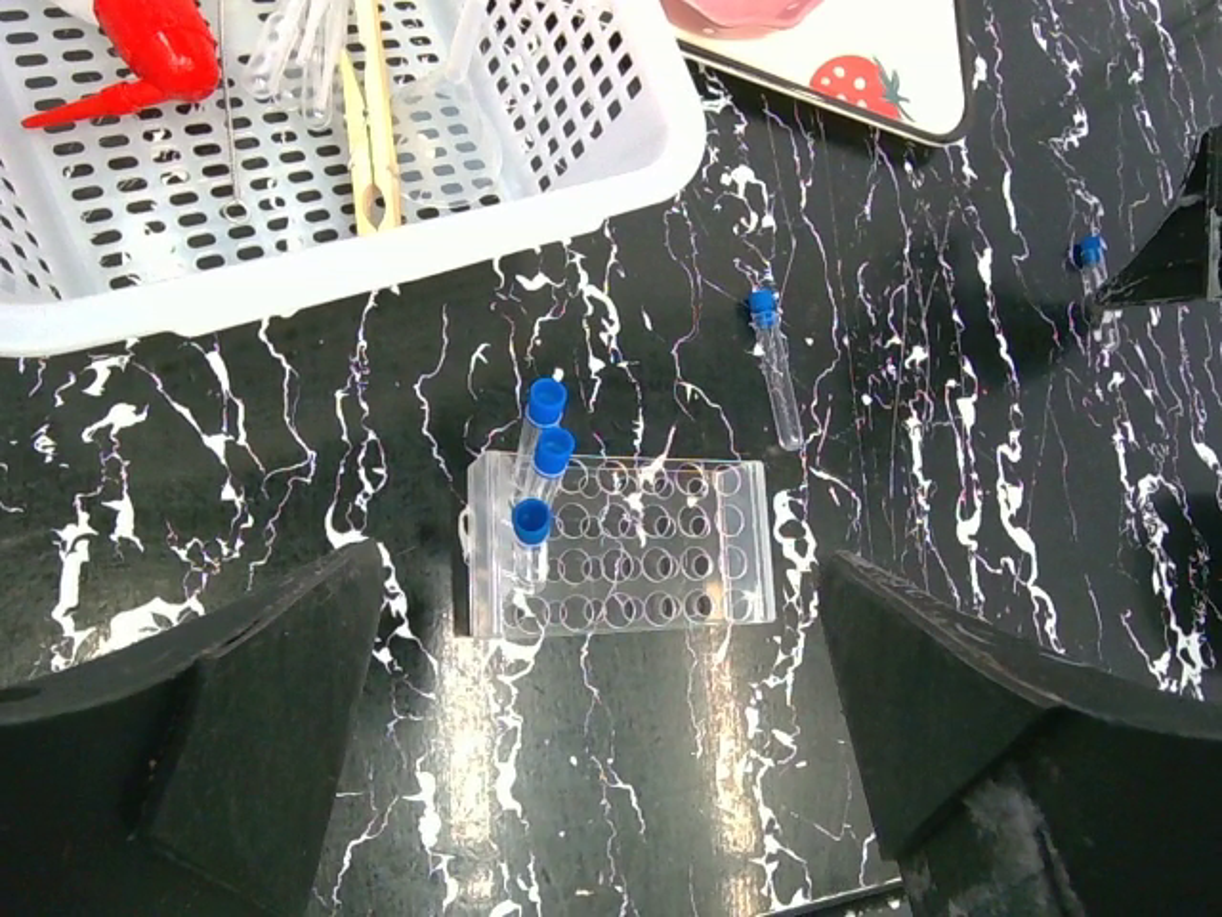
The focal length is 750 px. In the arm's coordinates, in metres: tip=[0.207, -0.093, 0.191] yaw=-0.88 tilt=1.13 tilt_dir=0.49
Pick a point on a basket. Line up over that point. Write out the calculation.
Basket: pixel (121, 247)
Spot straight below the gripper: (437, 599)
Offset right in the picture ~ -0.133 m
Offset up in the picture ~ 0.131 m
Picture right, in the arm's axes = (cos(yaw), sin(yaw)) = (cos(-0.88), sin(-0.88)) = (0.637, -0.771)
Picture up, in the arm's axes = (-sin(yaw), cos(yaw)) = (0.771, 0.637)
Move = offset right * picture right + offset up * picture up = -0.133 * (0.637, -0.771) + 0.131 * (0.771, 0.637) = (0.016, 0.186) m
Target = tip + move = (0.207, -0.093) + (0.016, 0.186) = (0.223, 0.093) m
Length of the move = sqrt(0.016**2 + 0.186**2) = 0.187 m
Lined up before the move (within 0.02 m)? 0.187 >= 0.02, so no
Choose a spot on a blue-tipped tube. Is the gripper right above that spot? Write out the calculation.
Blue-tipped tube: pixel (760, 304)
Spot straight below the gripper: (437, 599)
Offset right in the picture ~ 0.161 m
Offset up in the picture ~ 0.162 m
Picture right, in the arm's axes = (cos(yaw), sin(yaw)) = (cos(-0.88), sin(-0.88)) = (0.637, -0.771)
Picture up, in the arm's axes = (-sin(yaw), cos(yaw)) = (0.771, 0.637)
Move = offset right * picture right + offset up * picture up = 0.161 * (0.637, -0.771) + 0.162 * (0.771, 0.637) = (0.227, -0.021) m
Target = tip + move = (0.207, -0.093) + (0.227, -0.021) = (0.434, -0.114) m
Length of the move = sqrt(0.227**2 + (-0.021)**2) = 0.228 m
Lined up (within 0.02 m)? 0.228 >= 0.02, so no
